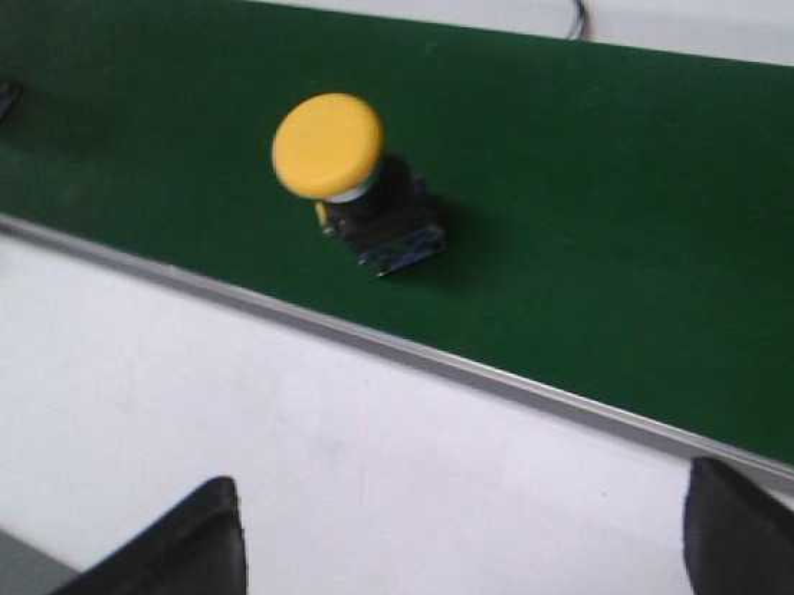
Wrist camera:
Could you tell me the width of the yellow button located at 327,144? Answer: about 34 millimeters
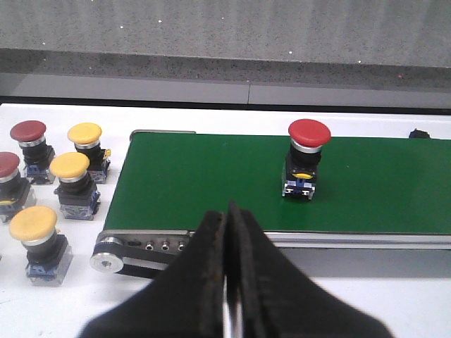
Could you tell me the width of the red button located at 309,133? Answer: about 38 millimeters
